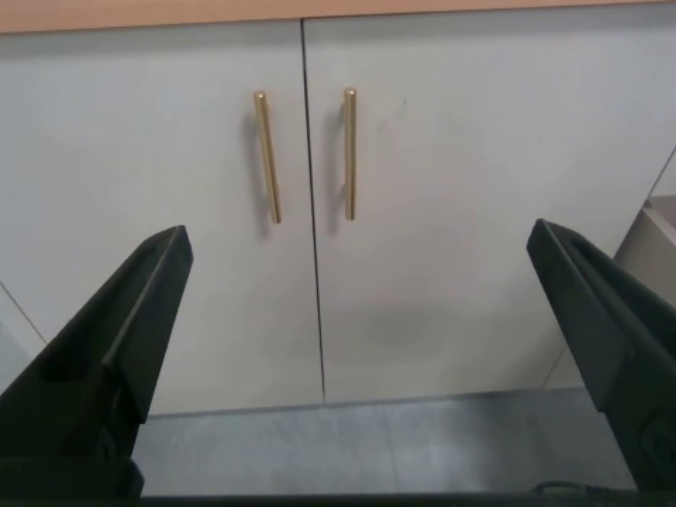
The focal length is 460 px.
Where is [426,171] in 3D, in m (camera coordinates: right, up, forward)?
(0.091, 0.086, 0.487)

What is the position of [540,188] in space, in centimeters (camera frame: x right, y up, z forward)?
(22.1, 7.2, 51.4)

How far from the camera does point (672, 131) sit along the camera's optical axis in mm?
479

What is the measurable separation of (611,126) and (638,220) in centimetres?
17.4

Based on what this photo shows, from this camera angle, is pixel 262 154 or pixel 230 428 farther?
pixel 230 428

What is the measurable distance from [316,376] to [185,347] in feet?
0.693

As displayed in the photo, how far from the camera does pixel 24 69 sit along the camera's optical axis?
0.373 m

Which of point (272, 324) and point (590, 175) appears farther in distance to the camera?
point (272, 324)

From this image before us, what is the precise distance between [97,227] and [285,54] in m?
0.278

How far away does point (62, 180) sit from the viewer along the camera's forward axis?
0.449 metres

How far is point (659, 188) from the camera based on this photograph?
1.752 feet

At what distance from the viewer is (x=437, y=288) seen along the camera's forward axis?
2.004 feet

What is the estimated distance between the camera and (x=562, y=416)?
889 mm

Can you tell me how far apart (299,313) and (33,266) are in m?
0.322

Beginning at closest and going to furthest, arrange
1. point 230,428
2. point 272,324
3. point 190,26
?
point 190,26 < point 272,324 < point 230,428

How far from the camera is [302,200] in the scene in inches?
19.59

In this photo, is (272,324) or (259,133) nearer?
(259,133)

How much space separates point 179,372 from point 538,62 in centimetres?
60.8

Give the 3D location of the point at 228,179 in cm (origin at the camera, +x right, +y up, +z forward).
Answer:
(-11.2, 7.5, 46.6)

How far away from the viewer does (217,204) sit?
484mm

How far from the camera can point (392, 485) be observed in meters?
0.789

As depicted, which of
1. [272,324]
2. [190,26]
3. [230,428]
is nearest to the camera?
[190,26]

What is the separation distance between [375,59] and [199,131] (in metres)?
0.172
